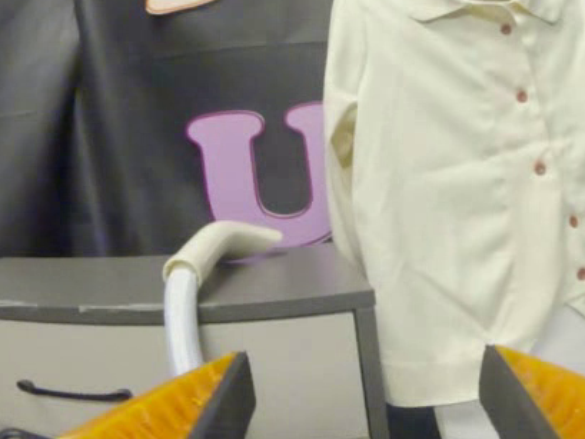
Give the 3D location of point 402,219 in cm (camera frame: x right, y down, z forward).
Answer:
(11.2, 0.1, 47.1)

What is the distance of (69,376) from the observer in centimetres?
34.8

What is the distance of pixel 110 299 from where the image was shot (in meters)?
0.36

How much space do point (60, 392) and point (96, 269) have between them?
0.742 ft

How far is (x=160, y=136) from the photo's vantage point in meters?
0.84

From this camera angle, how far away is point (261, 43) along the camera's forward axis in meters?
0.82

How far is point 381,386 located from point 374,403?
0.02 meters

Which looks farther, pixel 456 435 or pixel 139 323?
pixel 456 435

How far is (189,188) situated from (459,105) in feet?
1.78

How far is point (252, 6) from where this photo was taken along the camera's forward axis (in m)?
0.81

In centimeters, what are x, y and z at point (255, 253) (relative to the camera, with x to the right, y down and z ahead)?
(-4.3, 4.6, 53.6)

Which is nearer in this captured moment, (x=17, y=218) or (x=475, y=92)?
(x=475, y=92)

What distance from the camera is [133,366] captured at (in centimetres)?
34.7

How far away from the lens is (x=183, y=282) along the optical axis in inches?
13.09

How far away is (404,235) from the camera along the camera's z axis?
470 mm

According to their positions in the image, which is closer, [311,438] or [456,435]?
[311,438]

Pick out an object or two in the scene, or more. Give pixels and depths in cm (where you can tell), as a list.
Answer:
- cream button-up shirt (494,173): 47.2 cm
- grey drawer cabinet (115,290)

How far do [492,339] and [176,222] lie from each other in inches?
23.63
